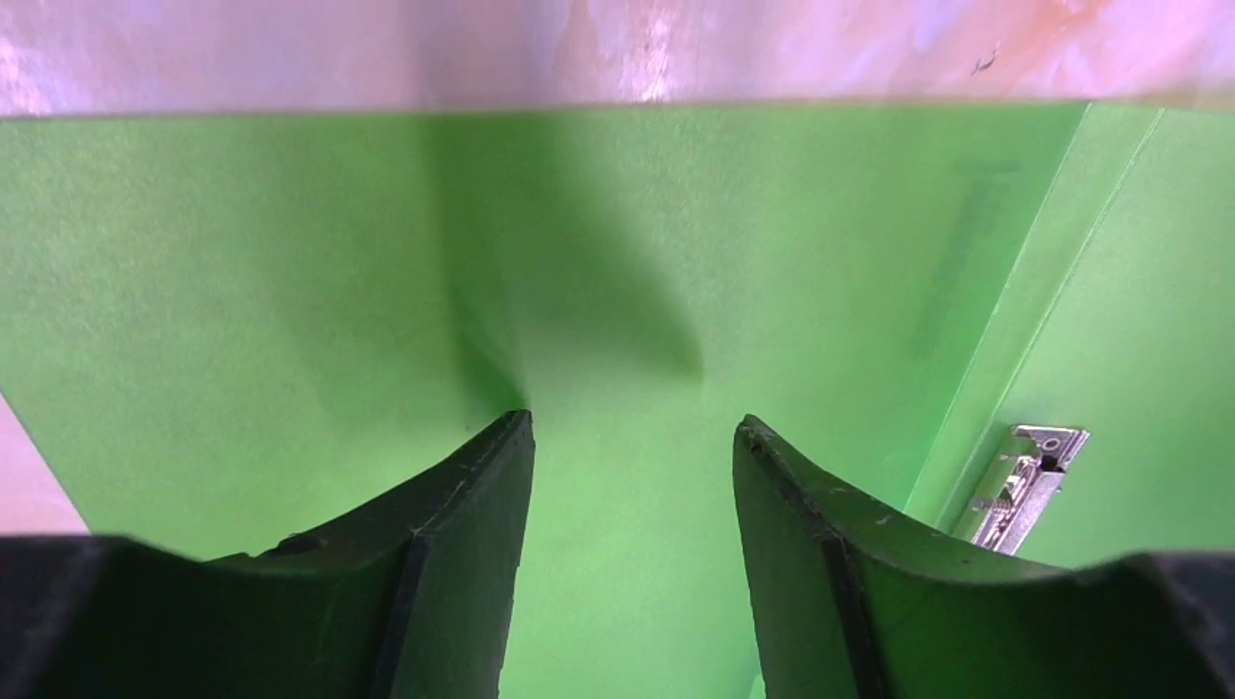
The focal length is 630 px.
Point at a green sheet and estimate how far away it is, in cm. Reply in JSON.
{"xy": [306, 287], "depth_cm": 12.0}
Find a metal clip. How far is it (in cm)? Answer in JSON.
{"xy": [1027, 472], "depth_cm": 22.4}
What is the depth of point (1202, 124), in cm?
17.0
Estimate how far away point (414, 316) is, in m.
0.130
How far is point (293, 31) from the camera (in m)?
0.097
